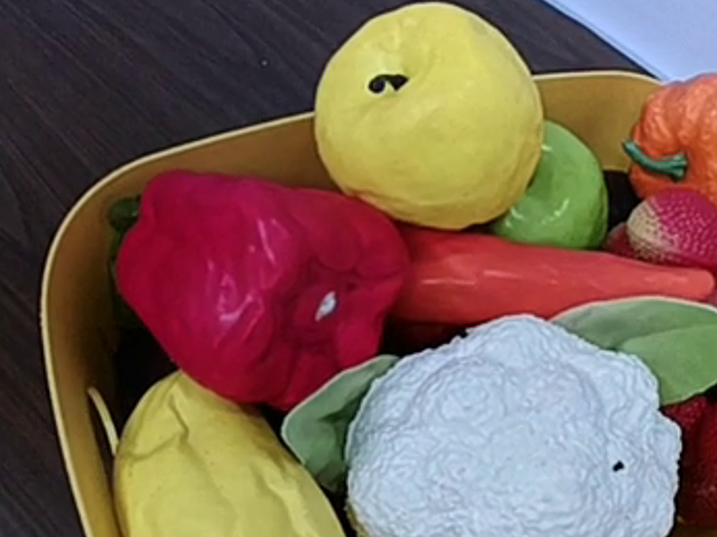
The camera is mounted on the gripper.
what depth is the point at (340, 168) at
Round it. The depth is 9 inches.
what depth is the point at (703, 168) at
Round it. The depth is 10 inches.
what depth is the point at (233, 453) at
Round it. The depth is 7 inches.
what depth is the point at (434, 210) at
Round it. The depth is 9 inches.
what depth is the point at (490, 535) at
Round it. The depth is 7 inches.
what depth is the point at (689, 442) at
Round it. The depth is 9 inches.
